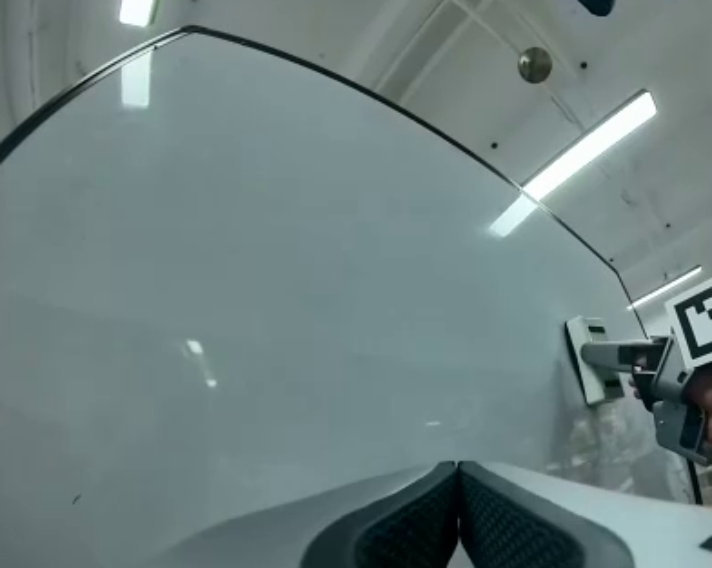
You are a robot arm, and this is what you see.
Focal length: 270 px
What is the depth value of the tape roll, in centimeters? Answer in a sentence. No tape roll in view, so I can't say.
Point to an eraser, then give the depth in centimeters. (583, 336), 24.2 cm
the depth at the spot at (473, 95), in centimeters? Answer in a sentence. The depth is 188.0 cm.
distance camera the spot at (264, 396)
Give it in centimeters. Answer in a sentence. It's 13.6 cm away.
